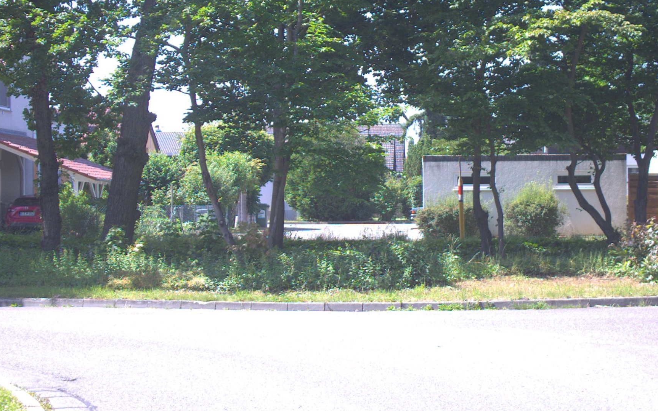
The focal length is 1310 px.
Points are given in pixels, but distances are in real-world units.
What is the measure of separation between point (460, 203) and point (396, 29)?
404 inches

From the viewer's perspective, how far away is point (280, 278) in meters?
18.8

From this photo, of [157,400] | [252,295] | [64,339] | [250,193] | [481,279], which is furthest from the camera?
[250,193]

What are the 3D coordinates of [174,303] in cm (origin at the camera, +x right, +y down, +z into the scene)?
(-214, 135, 1804)

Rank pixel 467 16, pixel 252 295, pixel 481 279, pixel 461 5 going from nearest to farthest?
pixel 252 295 → pixel 481 279 → pixel 467 16 → pixel 461 5

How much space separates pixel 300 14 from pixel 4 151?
909 inches

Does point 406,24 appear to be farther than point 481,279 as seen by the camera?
Yes

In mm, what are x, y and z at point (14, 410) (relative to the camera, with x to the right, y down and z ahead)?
(-1983, 1287, 8224)

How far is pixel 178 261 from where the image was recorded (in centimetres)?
2389

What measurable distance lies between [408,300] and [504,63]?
239 inches

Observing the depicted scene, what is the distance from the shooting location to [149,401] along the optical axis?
9.33 m

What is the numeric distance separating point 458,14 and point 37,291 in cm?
1026

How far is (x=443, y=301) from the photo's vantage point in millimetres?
17640

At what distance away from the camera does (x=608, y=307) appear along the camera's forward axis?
57.3ft

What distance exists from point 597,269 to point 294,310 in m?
5.26

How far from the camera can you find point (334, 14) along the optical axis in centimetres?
2453

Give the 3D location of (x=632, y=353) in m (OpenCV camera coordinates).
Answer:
(2.79, 1.35, 12.04)

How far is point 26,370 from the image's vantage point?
11.1 metres

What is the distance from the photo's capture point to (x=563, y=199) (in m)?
35.7

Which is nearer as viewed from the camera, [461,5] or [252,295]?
[252,295]

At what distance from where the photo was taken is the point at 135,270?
20270mm

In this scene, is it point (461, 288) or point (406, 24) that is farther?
point (406, 24)

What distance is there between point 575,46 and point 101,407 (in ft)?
58.6
